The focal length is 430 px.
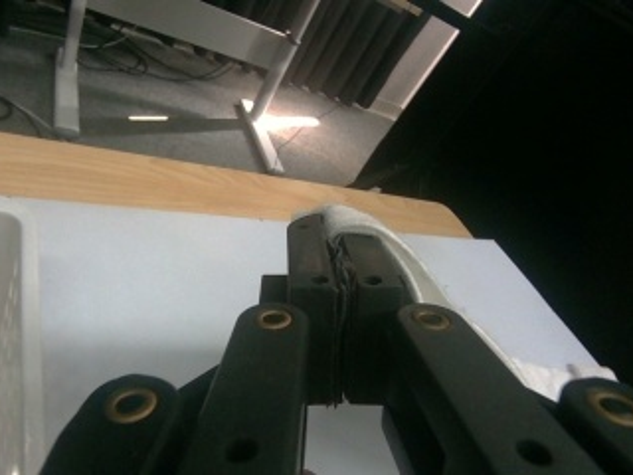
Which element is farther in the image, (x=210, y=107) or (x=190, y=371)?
(x=210, y=107)

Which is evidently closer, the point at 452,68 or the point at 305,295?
the point at 305,295

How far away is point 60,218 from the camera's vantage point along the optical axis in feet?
0.927

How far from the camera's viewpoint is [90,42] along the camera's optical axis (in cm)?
159.1

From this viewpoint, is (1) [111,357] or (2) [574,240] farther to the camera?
(2) [574,240]

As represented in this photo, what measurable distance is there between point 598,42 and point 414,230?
3.139 feet

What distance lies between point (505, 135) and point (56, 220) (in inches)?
51.97

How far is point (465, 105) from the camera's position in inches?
55.42

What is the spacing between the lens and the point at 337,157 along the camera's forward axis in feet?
6.686

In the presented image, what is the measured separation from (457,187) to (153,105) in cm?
112.8

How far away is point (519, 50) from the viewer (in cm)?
132.6

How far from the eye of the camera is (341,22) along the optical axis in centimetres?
214.3

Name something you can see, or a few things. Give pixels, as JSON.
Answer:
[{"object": "garment", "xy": [402, 260]}]

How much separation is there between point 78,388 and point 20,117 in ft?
4.235

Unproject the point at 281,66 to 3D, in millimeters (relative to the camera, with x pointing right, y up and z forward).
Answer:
(-137, 668, 1673)

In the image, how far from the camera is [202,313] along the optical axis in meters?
0.291

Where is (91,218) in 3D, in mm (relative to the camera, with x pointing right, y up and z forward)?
(-161, 13, 297)

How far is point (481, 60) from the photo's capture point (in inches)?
51.95
